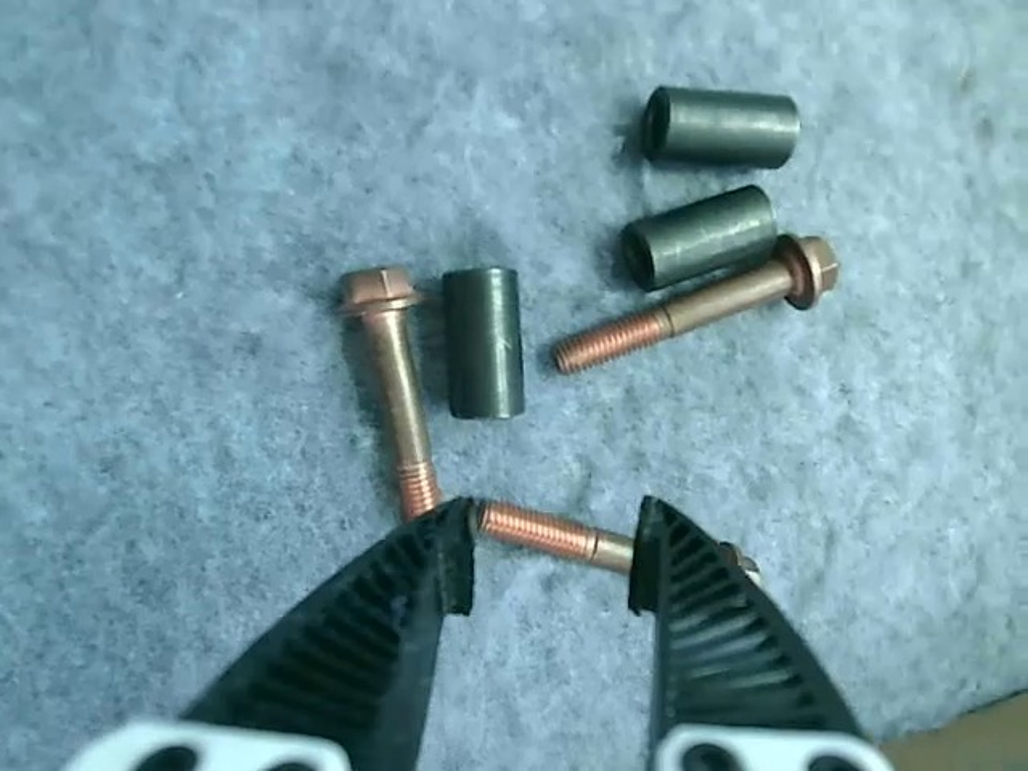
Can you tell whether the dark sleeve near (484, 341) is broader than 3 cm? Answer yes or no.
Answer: no
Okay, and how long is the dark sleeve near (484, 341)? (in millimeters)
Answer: It's 34 mm long.
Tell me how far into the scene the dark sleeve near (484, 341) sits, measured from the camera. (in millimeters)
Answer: 164 mm from the camera.
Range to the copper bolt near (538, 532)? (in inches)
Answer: About 7.1 in.
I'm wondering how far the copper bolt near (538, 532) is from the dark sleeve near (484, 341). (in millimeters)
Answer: Straight line: 51 mm.
